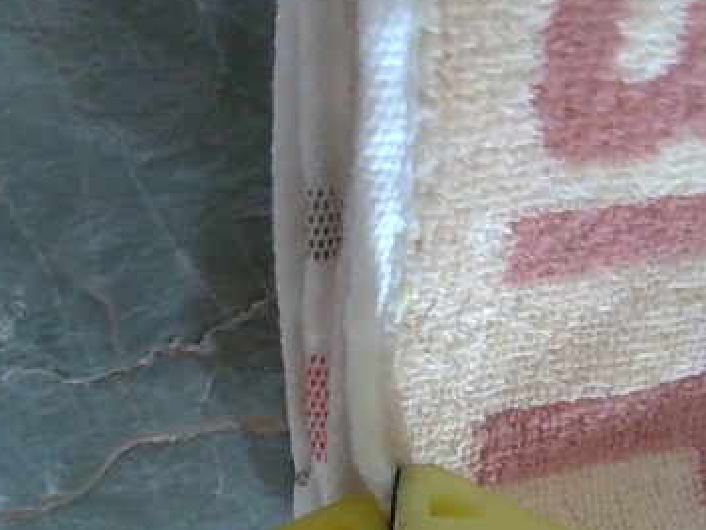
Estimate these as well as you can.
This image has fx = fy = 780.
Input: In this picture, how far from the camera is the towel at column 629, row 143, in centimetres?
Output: Approximately 9.2cm
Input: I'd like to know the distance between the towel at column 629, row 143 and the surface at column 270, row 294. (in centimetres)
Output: Approximately 5.7cm
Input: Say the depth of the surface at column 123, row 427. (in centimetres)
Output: Approximately 12.2cm
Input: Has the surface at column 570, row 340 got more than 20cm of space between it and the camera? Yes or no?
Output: No
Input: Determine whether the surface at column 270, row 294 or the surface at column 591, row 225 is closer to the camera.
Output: The surface at column 591, row 225
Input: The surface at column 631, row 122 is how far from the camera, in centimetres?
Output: Approximately 9.1cm
